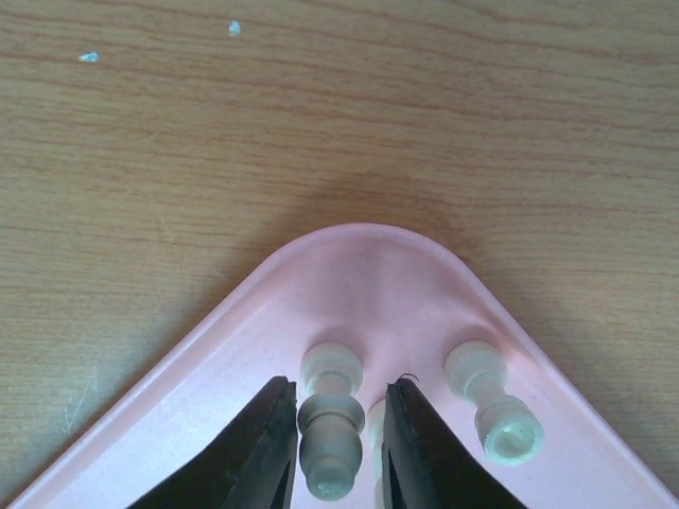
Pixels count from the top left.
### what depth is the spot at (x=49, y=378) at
The camera is 122 millimetres from the spot at (x=49, y=378).

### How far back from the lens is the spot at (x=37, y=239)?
The spot at (x=37, y=239) sits about 110 millimetres away.

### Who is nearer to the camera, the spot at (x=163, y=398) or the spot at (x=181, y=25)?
The nearer one is the spot at (x=181, y=25).

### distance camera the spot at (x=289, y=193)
About 107 millimetres.

